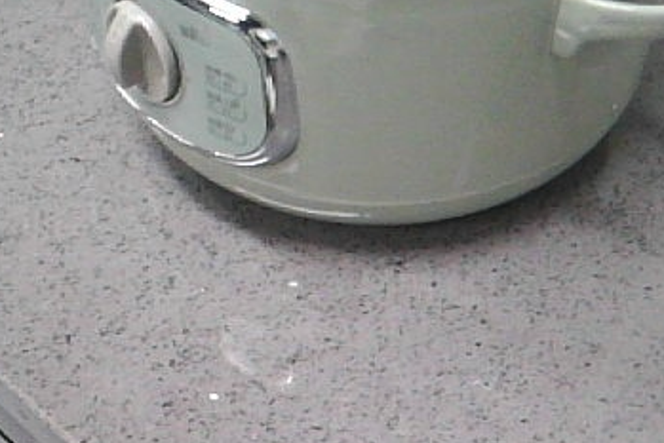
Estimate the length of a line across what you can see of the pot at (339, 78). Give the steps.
True size: about 20.8 cm
Edge pixels: (103, 56), (644, 56)
Size in pixels = 644 - 103 = 541 px
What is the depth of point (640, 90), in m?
0.464
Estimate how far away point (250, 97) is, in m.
0.334
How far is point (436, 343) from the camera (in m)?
0.377
